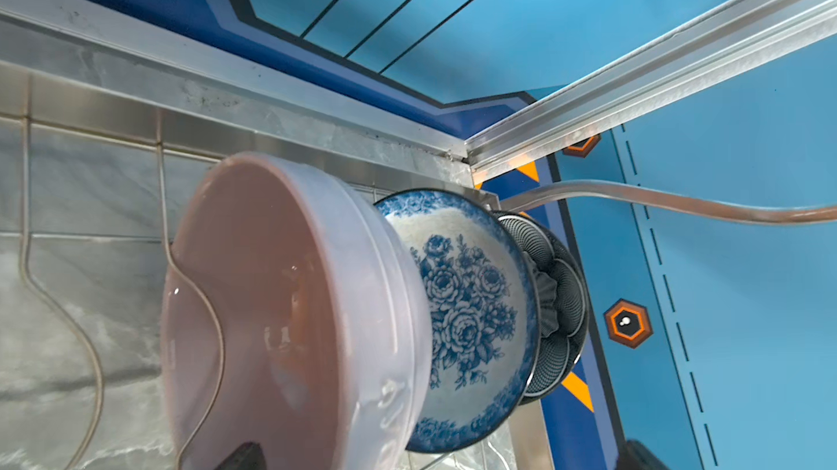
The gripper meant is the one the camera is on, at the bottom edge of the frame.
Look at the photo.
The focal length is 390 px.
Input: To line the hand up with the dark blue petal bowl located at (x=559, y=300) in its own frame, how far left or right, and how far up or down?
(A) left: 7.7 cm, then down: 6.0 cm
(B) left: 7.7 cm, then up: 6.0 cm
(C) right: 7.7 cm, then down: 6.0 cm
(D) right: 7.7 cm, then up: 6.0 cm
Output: C
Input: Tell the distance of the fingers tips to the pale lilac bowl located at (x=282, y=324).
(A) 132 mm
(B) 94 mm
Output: B
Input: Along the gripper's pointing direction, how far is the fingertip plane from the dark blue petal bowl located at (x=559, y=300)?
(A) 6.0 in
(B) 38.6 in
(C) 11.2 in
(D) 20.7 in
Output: A
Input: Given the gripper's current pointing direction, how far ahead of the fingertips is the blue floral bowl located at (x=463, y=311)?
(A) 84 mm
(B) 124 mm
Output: B
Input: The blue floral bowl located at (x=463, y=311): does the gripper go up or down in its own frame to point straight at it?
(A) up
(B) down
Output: B
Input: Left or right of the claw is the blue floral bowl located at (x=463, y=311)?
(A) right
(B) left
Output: A
